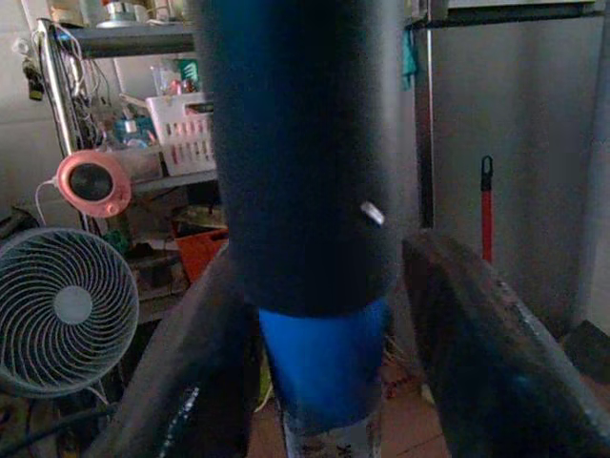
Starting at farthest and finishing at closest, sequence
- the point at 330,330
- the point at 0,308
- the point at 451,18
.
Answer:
the point at 451,18, the point at 0,308, the point at 330,330

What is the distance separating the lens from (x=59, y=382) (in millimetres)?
574

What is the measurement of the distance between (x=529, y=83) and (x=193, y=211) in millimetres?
993

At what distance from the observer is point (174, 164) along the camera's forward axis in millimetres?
1009

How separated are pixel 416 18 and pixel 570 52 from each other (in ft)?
1.435

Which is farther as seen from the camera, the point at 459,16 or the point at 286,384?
the point at 459,16

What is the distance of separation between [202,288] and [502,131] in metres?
1.034

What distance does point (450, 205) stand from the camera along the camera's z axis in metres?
0.941

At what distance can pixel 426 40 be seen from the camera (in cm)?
83.6

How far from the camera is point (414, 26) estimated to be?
2.772 feet

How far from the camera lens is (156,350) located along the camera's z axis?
0.204ft

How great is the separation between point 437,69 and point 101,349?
871 millimetres

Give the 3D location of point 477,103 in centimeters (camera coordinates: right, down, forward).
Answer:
(40.4, -28.0, 90.1)

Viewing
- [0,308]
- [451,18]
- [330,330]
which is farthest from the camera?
[451,18]

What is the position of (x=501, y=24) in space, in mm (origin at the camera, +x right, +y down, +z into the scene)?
(448, -452, 874)

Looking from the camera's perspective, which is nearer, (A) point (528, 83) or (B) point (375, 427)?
(B) point (375, 427)

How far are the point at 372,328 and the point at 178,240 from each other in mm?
1019

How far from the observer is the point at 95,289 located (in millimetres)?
672

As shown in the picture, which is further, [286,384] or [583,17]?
[583,17]

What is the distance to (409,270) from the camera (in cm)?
8.4

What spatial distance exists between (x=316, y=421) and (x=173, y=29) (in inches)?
42.45

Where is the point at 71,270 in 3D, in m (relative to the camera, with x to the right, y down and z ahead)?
(-0.401, 0.081, 0.659)

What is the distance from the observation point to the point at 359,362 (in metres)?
0.069
